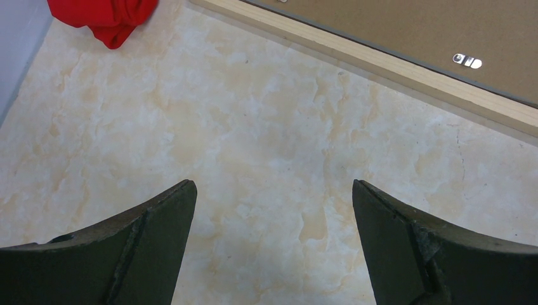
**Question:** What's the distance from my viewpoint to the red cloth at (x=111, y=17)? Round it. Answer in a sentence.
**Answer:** The camera sees the red cloth at a depth of 31cm.

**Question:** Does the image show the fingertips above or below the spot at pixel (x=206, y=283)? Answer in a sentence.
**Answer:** The fingertips appear above the spot at pixel (x=206, y=283) in the image.

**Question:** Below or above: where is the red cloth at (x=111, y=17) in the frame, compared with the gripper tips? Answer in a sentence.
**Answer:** In the frame, the red cloth at (x=111, y=17) is above the gripper tips.

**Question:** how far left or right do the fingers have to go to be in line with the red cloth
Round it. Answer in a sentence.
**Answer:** The arm's lateral step to align the jaws with the red cloth is 19cm left.

